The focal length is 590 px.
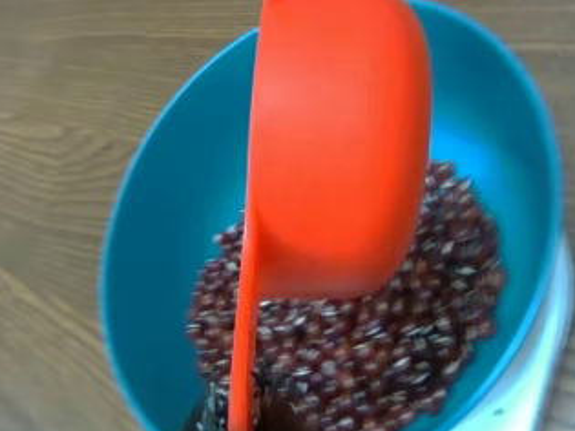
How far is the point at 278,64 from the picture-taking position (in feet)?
0.298

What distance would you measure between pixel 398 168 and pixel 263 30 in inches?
1.20

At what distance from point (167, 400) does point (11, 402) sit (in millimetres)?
235

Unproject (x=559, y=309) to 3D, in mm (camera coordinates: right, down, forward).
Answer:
(98, 34, 218)

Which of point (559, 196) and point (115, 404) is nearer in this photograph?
point (559, 196)

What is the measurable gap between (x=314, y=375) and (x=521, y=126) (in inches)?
4.27

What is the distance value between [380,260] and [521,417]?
5.67 inches

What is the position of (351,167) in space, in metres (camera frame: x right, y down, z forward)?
(0.010, -0.007, 0.091)

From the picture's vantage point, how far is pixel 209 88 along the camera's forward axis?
0.244m

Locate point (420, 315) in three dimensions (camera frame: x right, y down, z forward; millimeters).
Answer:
(47, 35, 213)

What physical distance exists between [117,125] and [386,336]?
0.985 feet

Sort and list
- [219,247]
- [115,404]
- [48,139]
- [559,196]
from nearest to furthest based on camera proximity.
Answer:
[559,196], [219,247], [115,404], [48,139]

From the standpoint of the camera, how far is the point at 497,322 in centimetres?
20.7

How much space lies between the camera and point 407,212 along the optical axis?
99mm

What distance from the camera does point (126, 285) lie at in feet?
0.763

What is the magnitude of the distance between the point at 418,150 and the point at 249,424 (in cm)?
5.0

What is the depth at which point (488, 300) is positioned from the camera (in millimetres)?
211

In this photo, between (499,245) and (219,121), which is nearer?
(499,245)

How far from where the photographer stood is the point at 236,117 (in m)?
0.255

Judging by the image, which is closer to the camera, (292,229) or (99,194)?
(292,229)

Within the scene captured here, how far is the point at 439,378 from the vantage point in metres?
0.206

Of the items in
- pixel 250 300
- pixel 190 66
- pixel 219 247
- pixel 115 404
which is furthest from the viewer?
pixel 190 66

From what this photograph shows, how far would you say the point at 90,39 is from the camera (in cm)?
50.8
